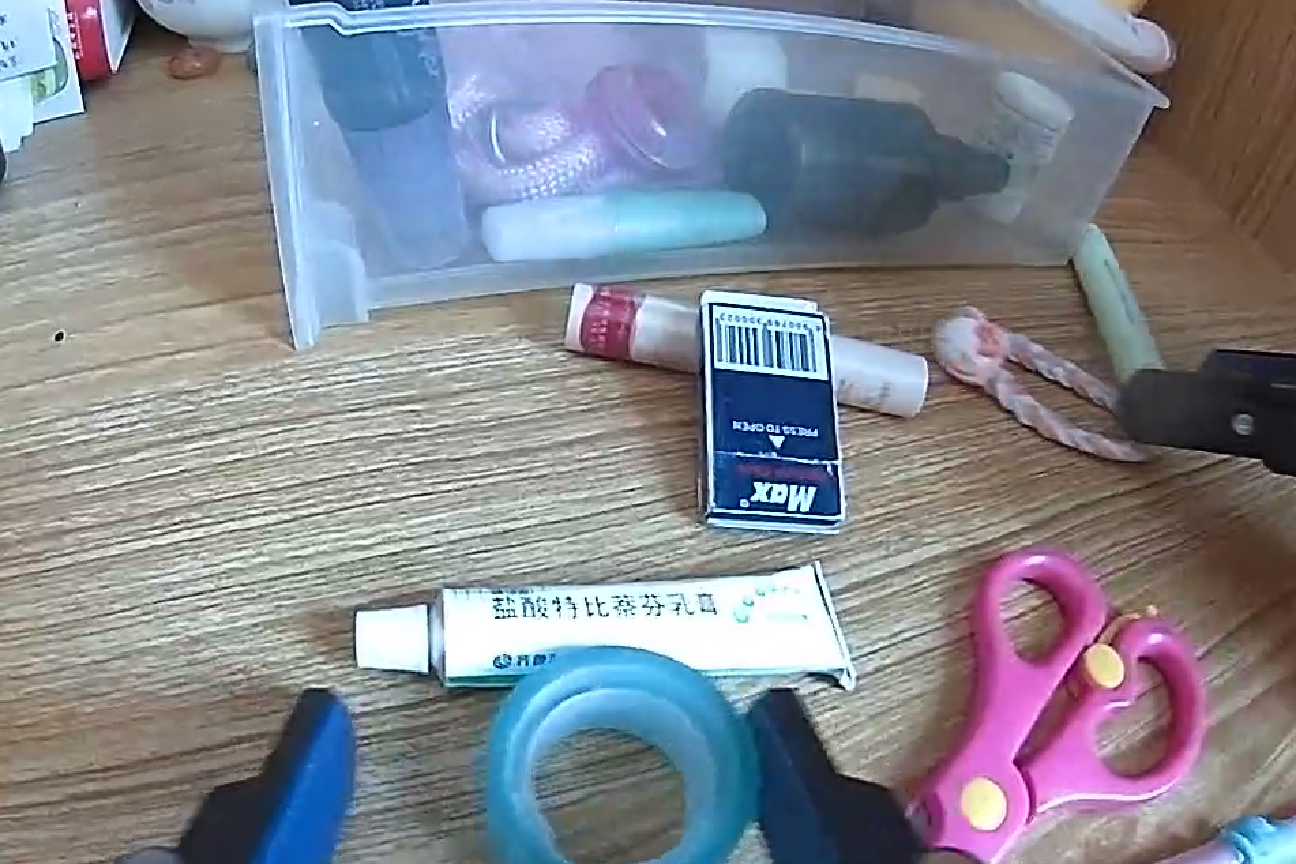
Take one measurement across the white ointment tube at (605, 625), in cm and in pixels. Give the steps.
True size ≈ 8.2 cm
Edge pixels: (354, 625), (840, 626)
Apparent size = √((840 − 354)² + (626 − 625)²) = 486 px
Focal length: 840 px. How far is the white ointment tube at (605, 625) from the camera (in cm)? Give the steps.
Depth = focal length × true size / apparent size = 840 × 8.2 / 486 = 14.2 cm
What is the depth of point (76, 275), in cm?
19.4
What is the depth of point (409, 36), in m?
0.133
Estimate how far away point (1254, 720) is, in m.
0.139
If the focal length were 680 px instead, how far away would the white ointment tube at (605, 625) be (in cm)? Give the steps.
Depth = focal length × true size / apparent size = 680 × 8.2 / 486 = 11.5 cm
